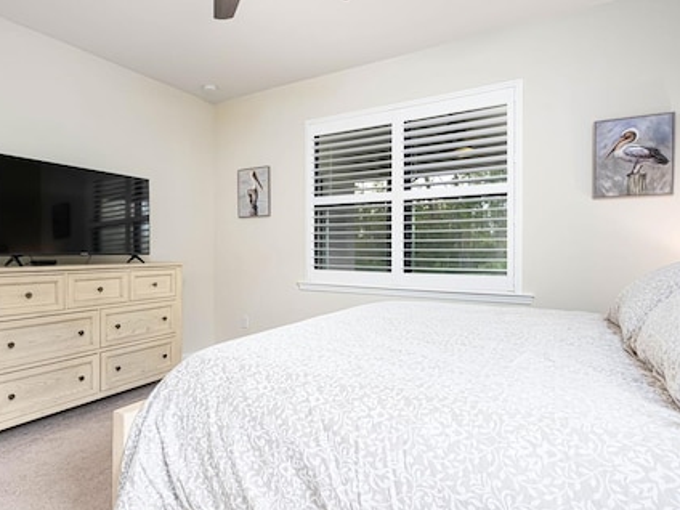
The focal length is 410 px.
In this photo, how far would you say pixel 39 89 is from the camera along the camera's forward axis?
2.67 m

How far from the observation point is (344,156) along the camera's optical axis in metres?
3.47

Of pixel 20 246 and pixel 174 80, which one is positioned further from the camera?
pixel 174 80

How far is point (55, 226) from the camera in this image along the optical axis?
2499 mm

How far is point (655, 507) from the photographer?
65 cm

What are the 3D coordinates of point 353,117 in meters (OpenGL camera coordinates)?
(0.10, 1.14, -3.40)

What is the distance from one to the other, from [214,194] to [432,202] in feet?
7.23

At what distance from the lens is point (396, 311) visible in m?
2.06

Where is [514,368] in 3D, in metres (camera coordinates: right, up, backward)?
(0.45, -0.30, -1.12)

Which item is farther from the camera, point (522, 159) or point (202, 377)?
point (522, 159)

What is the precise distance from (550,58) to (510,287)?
1501 mm

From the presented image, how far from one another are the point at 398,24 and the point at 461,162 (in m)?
1.02

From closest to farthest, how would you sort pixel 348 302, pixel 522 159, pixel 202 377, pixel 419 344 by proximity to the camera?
pixel 202 377, pixel 419 344, pixel 522 159, pixel 348 302

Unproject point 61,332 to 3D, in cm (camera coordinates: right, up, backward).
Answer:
(-168, -47, -235)

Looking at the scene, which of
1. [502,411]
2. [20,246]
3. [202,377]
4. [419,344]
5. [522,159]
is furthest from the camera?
[522,159]

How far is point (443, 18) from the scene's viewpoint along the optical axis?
2680mm

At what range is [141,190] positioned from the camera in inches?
122

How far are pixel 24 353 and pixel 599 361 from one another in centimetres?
269

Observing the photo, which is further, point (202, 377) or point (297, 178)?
point (297, 178)

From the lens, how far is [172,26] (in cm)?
262

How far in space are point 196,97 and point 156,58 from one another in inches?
31.6

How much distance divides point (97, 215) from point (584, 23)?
342cm

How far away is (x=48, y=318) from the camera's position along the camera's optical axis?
7.47ft
